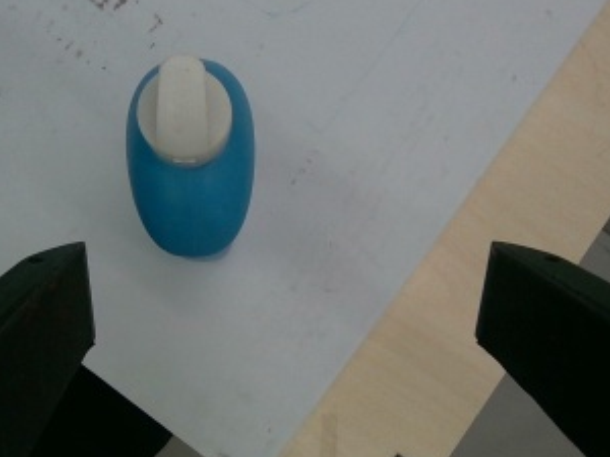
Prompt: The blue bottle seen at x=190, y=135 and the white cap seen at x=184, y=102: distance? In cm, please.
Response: 1.1 cm

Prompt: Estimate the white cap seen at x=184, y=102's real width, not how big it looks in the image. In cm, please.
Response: 3.1 cm

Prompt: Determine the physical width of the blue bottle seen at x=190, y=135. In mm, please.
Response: 49 mm

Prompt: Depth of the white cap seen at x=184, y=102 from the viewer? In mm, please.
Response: 143 mm

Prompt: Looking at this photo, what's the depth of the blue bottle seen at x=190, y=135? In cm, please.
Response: 14.6 cm

